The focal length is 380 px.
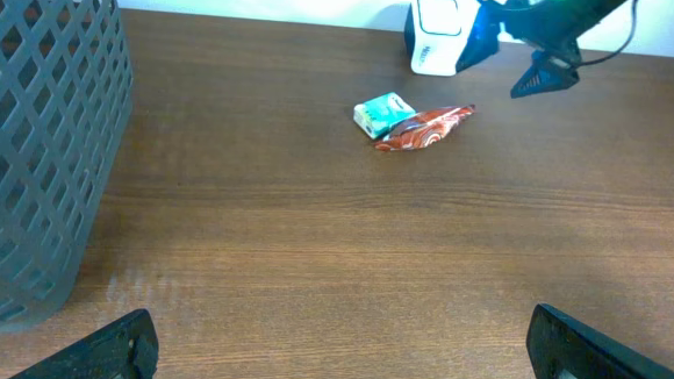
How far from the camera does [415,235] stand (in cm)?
44.3

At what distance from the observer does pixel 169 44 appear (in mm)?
616

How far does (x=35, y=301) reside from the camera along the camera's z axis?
0.302m

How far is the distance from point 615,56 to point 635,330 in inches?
25.25

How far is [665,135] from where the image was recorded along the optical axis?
0.629 metres

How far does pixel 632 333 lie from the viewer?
0.399 metres

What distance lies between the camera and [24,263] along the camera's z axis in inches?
10.89

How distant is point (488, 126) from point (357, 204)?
274mm

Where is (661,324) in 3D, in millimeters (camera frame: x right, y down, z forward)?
(365, 152, 409)

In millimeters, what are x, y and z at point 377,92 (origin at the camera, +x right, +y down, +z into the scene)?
(65, -155, 605)

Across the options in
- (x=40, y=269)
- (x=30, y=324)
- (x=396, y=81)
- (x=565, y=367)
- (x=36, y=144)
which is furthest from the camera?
(x=396, y=81)

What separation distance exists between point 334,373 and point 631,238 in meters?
0.425

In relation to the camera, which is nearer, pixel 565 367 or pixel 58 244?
pixel 565 367

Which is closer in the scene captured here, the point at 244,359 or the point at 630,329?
the point at 244,359

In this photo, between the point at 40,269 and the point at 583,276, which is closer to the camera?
the point at 40,269

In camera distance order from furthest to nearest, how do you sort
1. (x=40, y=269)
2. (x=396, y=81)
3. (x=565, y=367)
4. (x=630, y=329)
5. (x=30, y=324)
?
1. (x=396, y=81)
2. (x=630, y=329)
3. (x=30, y=324)
4. (x=40, y=269)
5. (x=565, y=367)

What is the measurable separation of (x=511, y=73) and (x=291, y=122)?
17.08 inches

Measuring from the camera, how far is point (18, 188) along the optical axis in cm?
25.8

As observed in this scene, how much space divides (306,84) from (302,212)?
0.800ft

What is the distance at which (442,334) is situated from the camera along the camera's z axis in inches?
14.73

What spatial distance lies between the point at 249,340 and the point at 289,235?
0.119 meters

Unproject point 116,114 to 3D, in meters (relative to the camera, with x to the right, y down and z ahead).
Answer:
(-0.253, -0.086, 0.437)

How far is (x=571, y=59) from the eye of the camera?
425 mm
